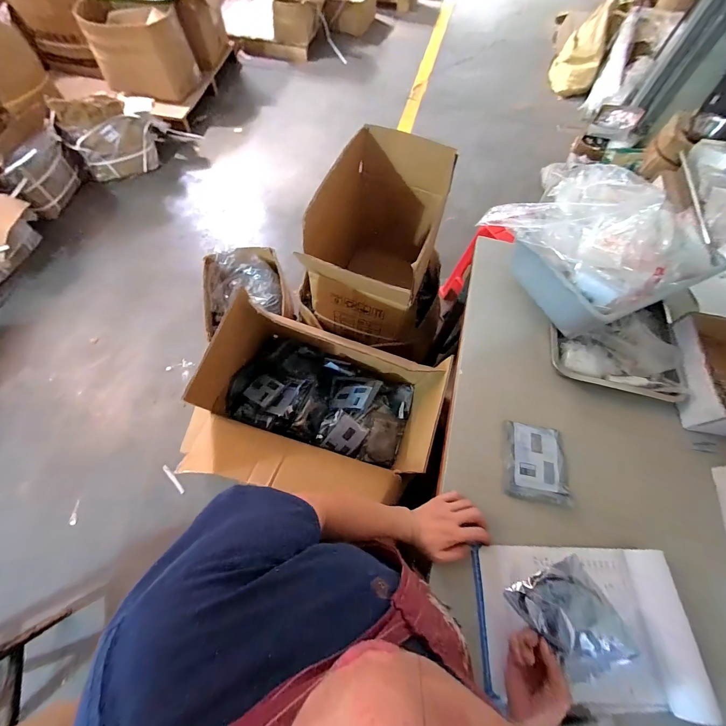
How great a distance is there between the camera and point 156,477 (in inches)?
57.70

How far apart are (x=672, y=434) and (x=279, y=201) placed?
2.169 metres

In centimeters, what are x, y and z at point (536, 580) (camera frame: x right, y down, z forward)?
(25.9, 32.6, 48.9)

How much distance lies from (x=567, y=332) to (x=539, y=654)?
0.592 m

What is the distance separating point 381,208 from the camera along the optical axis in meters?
1.178

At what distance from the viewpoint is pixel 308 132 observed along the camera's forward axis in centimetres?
221.2

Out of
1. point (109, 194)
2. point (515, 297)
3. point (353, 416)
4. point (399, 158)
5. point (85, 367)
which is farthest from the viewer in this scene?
point (109, 194)

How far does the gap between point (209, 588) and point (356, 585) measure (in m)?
0.127

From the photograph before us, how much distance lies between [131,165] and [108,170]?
5.31 inches

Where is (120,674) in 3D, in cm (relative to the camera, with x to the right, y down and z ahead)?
(-12.2, 15.7, 16.5)

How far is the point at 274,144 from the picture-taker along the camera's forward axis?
7.299ft

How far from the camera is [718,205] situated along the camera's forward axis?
41.06 inches

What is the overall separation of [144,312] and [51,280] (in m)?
0.612

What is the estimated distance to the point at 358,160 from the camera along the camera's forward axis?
3.661ft

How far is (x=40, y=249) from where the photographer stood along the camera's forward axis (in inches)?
71.72

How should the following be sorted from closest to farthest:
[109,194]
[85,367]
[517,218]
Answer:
[517,218]
[85,367]
[109,194]

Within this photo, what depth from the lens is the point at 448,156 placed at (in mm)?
998

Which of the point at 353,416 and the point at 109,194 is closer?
the point at 353,416

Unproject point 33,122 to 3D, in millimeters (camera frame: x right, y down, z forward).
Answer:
(-1864, -1359, 1848)

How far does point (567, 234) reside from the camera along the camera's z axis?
0.664m

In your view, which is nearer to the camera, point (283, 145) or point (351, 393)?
point (351, 393)

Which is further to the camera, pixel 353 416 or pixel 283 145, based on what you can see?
pixel 283 145

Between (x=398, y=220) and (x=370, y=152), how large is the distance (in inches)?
9.14
